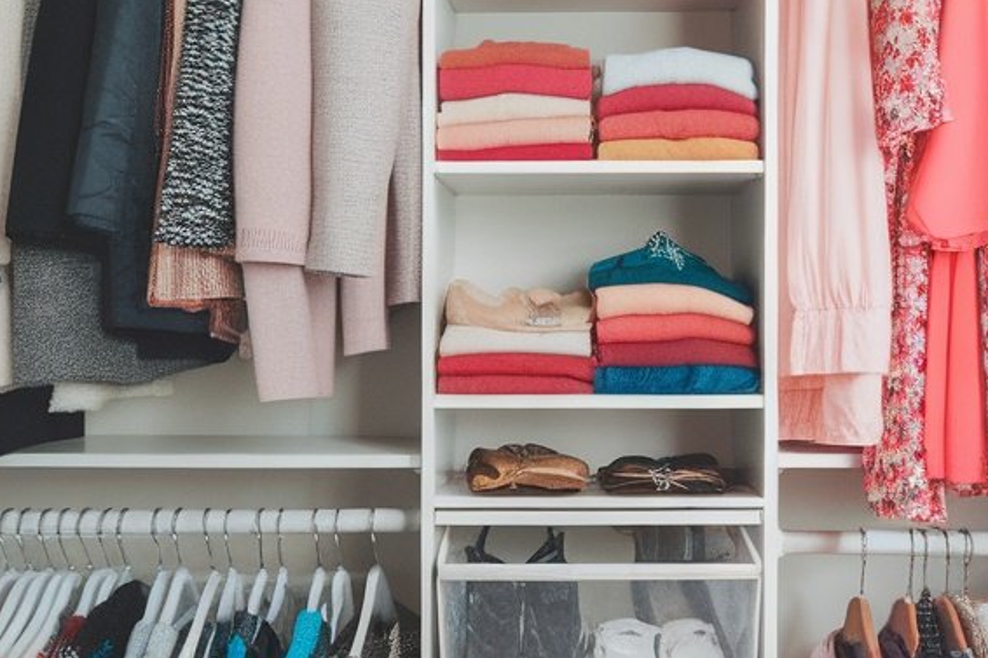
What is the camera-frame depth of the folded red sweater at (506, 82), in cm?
157.2
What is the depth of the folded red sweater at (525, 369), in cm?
157.2
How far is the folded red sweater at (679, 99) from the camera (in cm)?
156.0
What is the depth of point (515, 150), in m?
1.57
